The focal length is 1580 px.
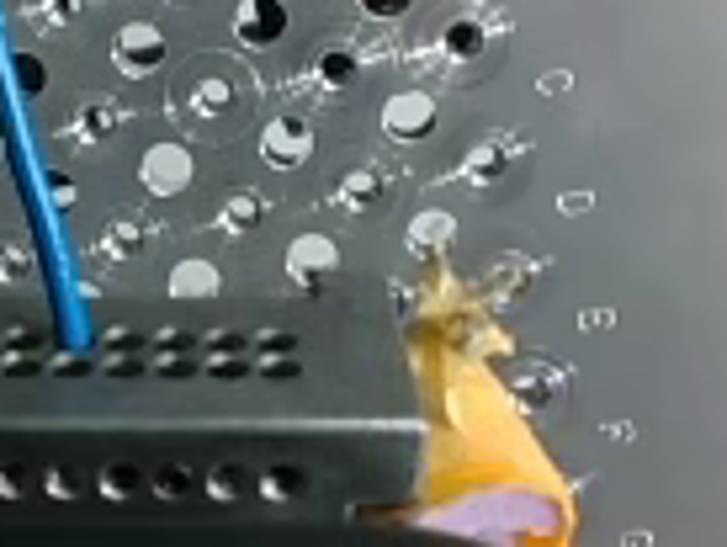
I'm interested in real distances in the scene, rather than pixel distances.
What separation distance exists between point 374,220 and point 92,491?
0.154 metres

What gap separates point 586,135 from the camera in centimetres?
26.1

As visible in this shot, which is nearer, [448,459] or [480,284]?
[448,459]

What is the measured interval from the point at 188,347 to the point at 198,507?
14mm

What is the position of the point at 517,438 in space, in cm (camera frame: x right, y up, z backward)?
(1.1, -1.2, -12.3)

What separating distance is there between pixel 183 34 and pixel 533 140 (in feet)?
0.192

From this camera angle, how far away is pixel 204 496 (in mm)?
115

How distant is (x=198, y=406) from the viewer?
11.5 centimetres

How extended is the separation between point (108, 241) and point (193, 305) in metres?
0.141

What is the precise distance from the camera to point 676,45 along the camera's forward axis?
0.258m

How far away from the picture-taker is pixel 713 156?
26.3 centimetres

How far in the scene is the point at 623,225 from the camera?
266 millimetres

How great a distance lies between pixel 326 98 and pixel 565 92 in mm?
37

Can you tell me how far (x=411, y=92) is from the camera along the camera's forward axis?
25.9 cm

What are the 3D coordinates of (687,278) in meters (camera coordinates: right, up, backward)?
(0.052, -0.001, -0.269)

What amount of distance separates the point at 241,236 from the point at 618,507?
0.260 ft

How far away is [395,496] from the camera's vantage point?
11.7 centimetres

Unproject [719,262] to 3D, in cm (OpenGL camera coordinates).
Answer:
(5.6, 0.2, -26.8)

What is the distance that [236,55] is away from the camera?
0.838ft
